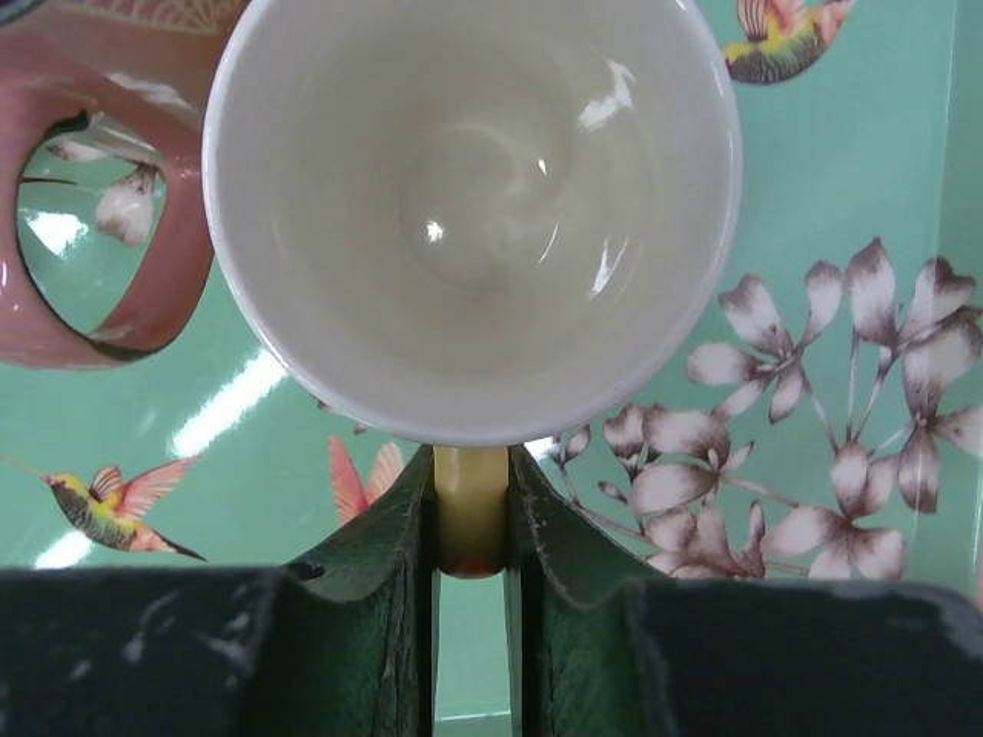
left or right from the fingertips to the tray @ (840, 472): Right
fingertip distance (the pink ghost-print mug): 0.103 m
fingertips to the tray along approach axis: 0.029 m
